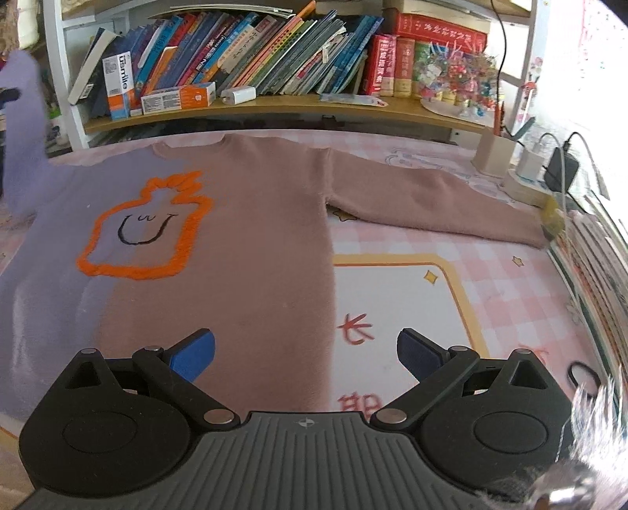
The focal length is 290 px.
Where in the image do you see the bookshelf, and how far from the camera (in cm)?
[275, 102], 47.1 cm

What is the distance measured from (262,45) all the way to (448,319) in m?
0.54

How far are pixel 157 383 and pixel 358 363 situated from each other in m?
0.15

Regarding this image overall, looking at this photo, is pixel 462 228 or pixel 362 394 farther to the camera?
pixel 462 228

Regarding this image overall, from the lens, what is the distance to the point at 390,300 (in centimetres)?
22.5

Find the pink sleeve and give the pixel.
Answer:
[432, 204]

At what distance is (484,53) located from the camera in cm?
40.1

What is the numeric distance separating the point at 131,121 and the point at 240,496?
2.066ft

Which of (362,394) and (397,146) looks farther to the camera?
(397,146)

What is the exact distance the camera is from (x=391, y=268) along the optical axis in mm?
248

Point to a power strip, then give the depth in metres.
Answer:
(526, 184), 0.330 metres

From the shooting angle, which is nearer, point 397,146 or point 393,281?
point 393,281

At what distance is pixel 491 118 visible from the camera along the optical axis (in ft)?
1.54

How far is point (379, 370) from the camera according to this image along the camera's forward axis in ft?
0.60

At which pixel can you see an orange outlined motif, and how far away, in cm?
(145, 232), 26.4 cm

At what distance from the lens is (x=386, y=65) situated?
47.3cm

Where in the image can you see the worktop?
(510, 283)

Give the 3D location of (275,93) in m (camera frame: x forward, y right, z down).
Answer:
(0.503, -0.056, -0.328)

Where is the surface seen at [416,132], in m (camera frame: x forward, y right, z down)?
(0.672, 0.292, -0.338)

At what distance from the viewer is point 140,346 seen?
18.0 centimetres

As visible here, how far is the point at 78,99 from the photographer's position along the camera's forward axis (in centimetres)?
38.0

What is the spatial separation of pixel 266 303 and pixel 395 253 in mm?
128

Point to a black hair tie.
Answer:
[585,373]
